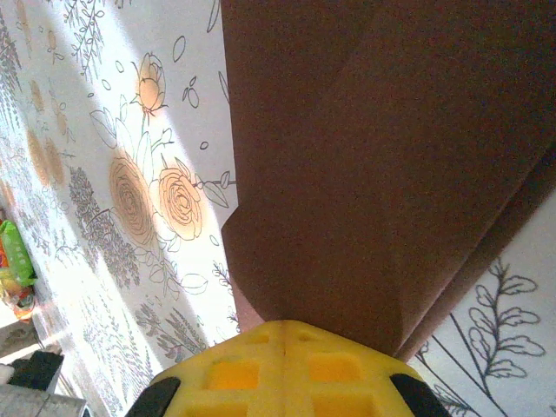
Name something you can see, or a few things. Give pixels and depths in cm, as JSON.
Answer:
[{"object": "paper", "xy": [382, 148], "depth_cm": 6.0}]

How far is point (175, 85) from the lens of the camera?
0.100m

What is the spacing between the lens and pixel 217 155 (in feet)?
0.312

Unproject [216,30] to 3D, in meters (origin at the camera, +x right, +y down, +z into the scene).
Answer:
(-0.016, -0.043, 0.082)

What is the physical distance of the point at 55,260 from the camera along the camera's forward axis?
0.963ft

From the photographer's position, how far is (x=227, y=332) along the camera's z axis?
118mm

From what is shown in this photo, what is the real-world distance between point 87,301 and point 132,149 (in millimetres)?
176

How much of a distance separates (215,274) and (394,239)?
0.068 meters

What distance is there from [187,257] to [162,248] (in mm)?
18

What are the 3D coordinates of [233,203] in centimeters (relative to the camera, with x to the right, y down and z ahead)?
(-1.3, -0.1, 9.6)

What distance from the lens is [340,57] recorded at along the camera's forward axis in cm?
6.1

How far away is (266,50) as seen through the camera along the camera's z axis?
7.2 centimetres

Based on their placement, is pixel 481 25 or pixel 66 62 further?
pixel 66 62

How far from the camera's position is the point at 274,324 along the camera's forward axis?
3.37 inches

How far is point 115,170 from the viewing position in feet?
0.485

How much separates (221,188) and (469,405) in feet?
0.250

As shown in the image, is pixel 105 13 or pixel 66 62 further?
pixel 66 62

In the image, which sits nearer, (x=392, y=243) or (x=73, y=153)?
(x=392, y=243)
